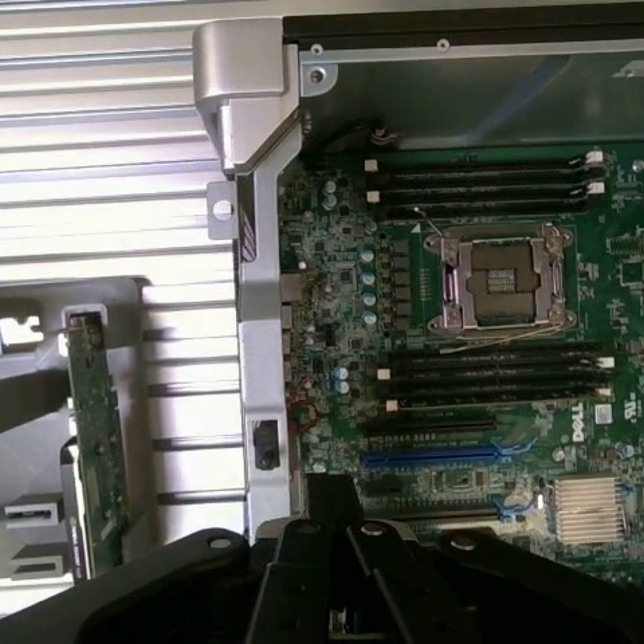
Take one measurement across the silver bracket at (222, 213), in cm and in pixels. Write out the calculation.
Real span: about 2.4 cm
Edge pixels: (222, 181), (222, 239)
Span in pixels = 239 - 181 = 58 px
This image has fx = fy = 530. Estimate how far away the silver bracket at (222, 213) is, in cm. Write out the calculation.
Depth = focal length * real span / span in pixels = 530 * 2.4 / 58 = 21.9 cm
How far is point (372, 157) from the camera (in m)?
0.353
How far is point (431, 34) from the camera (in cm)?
20.7
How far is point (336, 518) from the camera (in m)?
0.129
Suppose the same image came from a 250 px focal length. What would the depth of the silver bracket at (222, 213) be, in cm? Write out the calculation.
Depth = focal length * real span / span in pixels = 250 * 2.4 / 58 = 10.3 cm
